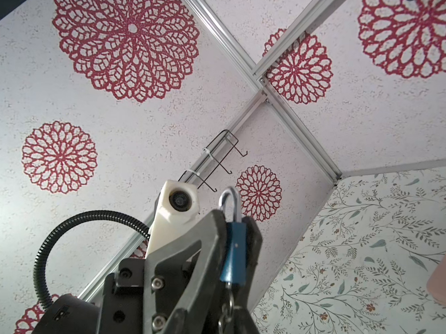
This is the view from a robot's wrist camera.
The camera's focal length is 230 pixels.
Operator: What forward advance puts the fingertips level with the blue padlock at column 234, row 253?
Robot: About 20 mm
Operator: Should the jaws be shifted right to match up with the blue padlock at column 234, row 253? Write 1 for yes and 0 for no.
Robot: 1
